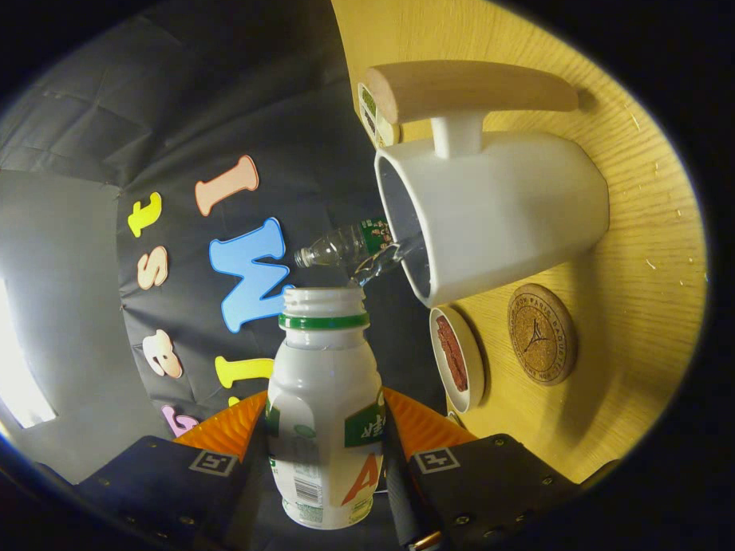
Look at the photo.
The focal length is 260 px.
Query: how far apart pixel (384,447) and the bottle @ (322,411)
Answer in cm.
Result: 4.2 centimetres
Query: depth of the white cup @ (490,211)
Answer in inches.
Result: 2.8 inches
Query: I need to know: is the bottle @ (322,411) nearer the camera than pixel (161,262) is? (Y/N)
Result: Y
